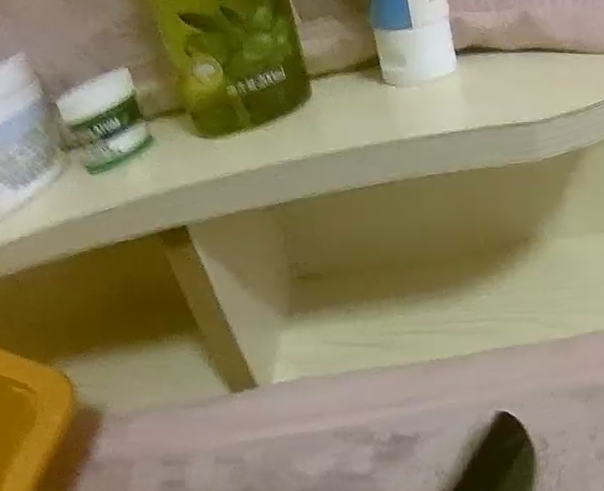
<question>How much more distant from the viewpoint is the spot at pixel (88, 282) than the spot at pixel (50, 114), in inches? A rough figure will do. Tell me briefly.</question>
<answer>Around 3 in deeper.</answer>
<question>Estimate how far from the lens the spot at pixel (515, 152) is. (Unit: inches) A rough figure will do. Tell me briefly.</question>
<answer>It's about 7 in away.</answer>
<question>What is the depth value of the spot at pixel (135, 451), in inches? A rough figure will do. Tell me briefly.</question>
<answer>The spot at pixel (135, 451) sits about 9 in away.</answer>
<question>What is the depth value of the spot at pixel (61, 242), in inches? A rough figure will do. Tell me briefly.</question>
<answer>Looks like 8 in.</answer>
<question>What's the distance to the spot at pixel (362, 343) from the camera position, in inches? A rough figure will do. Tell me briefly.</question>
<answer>Roughly 10 in.</answer>
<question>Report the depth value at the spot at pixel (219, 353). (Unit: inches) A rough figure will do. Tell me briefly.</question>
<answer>It's roughly 9 in from the lens.</answer>
